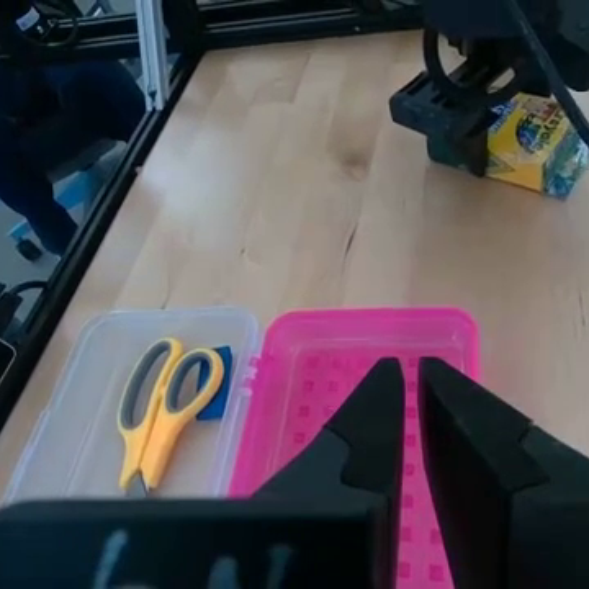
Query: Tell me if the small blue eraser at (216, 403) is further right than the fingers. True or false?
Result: false
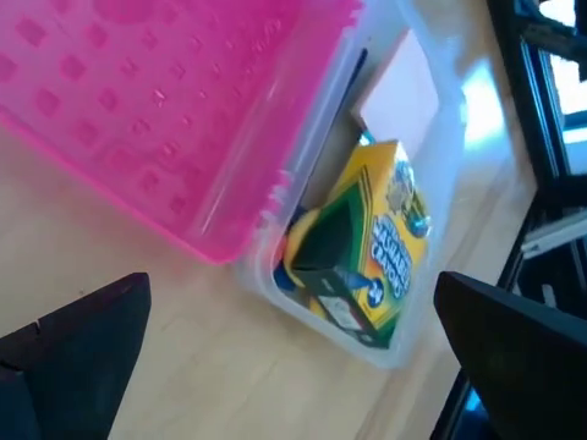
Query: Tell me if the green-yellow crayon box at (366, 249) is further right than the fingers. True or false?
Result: true
